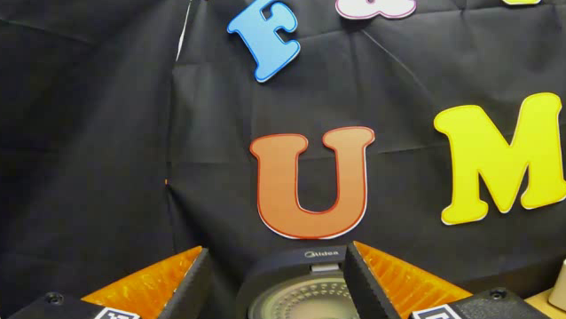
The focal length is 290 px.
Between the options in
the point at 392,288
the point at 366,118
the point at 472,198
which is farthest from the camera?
the point at 366,118

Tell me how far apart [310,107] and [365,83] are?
149 millimetres

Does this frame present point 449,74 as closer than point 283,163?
Yes

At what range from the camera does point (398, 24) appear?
56.9 centimetres

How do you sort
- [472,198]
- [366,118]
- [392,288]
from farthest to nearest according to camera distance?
1. [366,118]
2. [472,198]
3. [392,288]

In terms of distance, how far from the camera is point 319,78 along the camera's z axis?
0.67 metres

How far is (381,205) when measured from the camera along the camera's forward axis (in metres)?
0.57

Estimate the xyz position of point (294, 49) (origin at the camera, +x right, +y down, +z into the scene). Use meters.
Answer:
(0.030, -0.336, 0.704)

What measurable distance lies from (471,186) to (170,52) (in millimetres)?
963

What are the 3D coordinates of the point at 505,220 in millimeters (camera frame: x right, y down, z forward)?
(467, 166, 445)

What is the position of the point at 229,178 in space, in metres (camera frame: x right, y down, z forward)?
(-0.137, 0.056, 0.710)

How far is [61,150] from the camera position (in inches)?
21.51

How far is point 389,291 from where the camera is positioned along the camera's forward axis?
3.86 inches

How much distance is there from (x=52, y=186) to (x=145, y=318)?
26.83 inches

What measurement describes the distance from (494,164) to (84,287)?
101.4 cm

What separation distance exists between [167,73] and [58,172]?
490 millimetres

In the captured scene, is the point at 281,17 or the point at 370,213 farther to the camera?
the point at 281,17

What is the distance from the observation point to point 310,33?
0.69m

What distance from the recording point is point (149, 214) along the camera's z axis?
706 mm

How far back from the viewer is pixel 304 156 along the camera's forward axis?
65.6 centimetres

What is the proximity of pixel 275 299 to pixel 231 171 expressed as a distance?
0.46m

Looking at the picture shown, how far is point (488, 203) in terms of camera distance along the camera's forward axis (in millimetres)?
468

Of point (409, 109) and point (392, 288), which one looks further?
point (409, 109)
